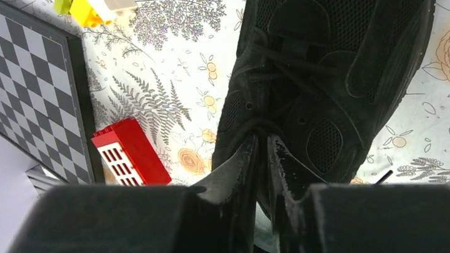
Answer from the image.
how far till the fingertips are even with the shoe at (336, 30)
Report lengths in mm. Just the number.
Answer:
22
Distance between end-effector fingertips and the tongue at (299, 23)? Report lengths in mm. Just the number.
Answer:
64
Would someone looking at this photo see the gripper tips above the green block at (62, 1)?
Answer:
no
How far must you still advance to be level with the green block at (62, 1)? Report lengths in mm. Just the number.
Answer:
162
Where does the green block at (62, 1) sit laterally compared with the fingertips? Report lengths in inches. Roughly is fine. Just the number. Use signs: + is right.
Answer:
-8
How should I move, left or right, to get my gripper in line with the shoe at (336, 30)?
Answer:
right
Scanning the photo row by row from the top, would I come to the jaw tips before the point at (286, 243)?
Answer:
yes
